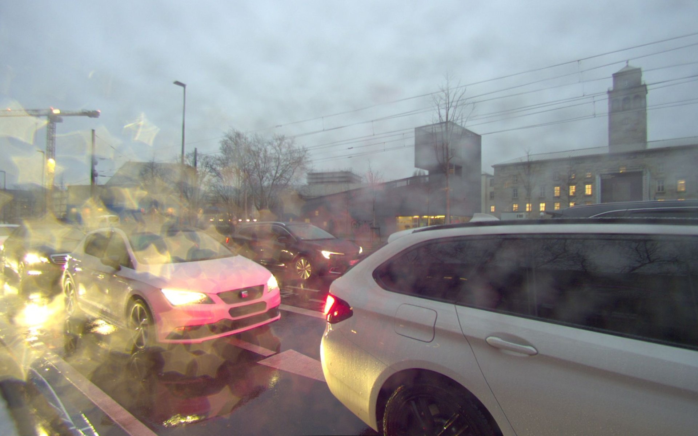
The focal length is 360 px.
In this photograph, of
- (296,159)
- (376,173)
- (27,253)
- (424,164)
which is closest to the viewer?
(27,253)

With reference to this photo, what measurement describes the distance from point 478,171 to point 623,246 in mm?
49980

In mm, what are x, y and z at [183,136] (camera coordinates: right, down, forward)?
(-8673, -4211, 19630)

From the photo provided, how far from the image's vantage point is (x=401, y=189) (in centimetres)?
4664

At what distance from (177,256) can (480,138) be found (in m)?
49.3

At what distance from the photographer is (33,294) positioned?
8.57m

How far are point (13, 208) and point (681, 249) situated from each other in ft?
218

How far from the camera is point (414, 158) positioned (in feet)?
149

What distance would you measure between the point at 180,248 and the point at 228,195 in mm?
70867

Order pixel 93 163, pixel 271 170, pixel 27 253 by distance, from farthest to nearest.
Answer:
pixel 271 170, pixel 93 163, pixel 27 253

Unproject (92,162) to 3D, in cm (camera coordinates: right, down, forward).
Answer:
(-2315, -487, 3349)

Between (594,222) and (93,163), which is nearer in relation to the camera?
(594,222)

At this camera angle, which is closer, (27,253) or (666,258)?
(666,258)

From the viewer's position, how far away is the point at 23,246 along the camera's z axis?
8.67m

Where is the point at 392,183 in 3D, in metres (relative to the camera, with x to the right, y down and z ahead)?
(6.43, -4.28, 47.67)

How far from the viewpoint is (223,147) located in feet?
213

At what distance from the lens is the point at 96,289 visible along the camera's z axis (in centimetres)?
535

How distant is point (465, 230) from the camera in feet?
6.83

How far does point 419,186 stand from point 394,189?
3.73 m

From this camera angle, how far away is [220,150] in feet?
212

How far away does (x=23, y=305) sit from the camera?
8565mm

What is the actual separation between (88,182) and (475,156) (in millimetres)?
42664

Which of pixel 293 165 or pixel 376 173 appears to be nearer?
pixel 376 173
